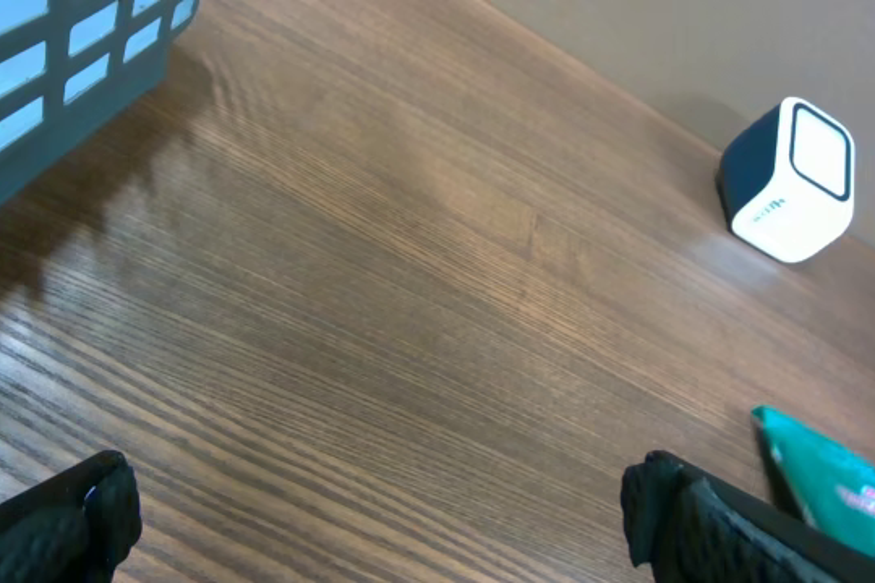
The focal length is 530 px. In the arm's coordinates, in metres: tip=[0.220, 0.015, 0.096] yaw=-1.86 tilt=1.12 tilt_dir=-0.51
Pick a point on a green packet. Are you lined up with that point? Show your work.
Green packet: pixel (849, 499)
Spot straight below the gripper: (253, 564)
Gap right in the picture ~ 0.324 m
Gap up in the picture ~ 0.048 m
Picture right, in the arm's axes = (cos(yaw), sin(yaw)) = (cos(-1.86), sin(-1.86)) = (-0.285, -0.958)
Picture up, in the arm's axes = (-sin(yaw), cos(yaw)) = (0.958, -0.285)
Move = gap right * picture right + gap up * picture up = 0.324 * (-0.285, -0.958) + 0.048 * (0.958, -0.285) = (-0.046, -0.324) m
Goal = tip + move = (0.220, 0.015) + (-0.046, -0.324) = (0.174, -0.309) m
Length of the move = sqrt((-0.046)**2 + (-0.324)**2) = 0.327 m
Lined up (within 0.02 m)? 0.327 >= 0.02, so no
